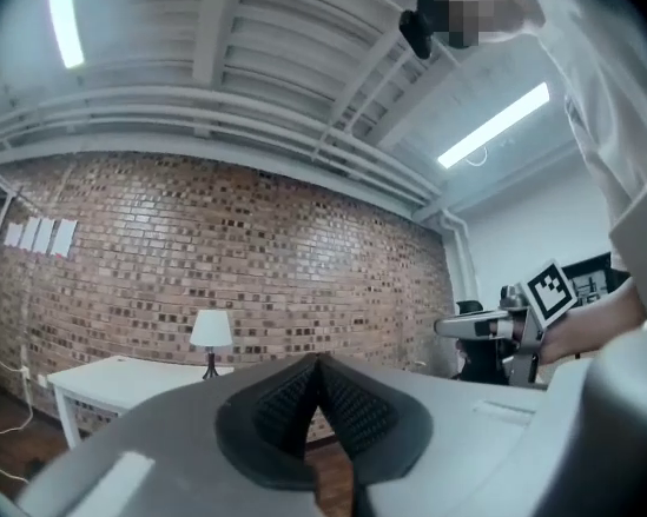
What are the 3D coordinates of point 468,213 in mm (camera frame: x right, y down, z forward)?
(2293, -729, 2354)

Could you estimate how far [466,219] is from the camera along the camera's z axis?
237.6 centimetres

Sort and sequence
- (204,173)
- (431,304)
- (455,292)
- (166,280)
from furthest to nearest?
(455,292), (431,304), (204,173), (166,280)

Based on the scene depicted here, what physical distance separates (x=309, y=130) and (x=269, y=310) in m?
1.76

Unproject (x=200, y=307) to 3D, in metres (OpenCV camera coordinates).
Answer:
(-0.806, 0.322, 0.992)

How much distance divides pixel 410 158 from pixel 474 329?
253.0cm

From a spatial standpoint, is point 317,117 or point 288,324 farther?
point 317,117

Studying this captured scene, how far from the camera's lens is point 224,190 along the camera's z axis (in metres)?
1.30

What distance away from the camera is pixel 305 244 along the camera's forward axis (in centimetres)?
150.7

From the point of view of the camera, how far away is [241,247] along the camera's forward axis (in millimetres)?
1237

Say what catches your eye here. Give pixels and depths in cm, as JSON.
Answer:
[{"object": "lamp", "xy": [211, 329], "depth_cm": 73.4}]

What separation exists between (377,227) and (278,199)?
116.4 cm

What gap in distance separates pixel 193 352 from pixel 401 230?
8.261ft

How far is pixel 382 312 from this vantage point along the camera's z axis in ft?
5.55

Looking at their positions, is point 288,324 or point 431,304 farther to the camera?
point 431,304

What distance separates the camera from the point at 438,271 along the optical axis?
2.48 meters

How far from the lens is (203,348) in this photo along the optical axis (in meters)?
0.92

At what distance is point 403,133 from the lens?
1467 millimetres
